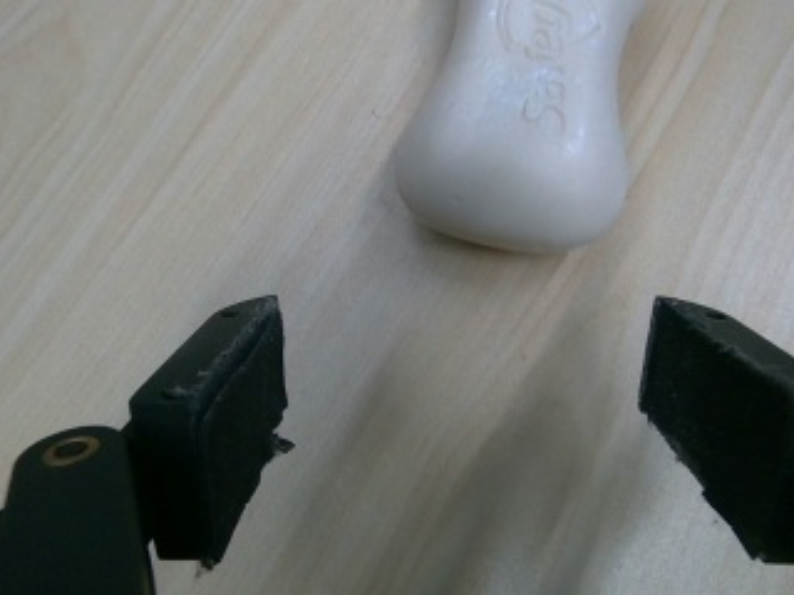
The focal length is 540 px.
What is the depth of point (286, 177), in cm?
14.6
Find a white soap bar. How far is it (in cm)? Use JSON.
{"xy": [509, 154], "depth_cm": 10.8}
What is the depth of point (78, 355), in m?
0.141
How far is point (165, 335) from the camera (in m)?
0.140
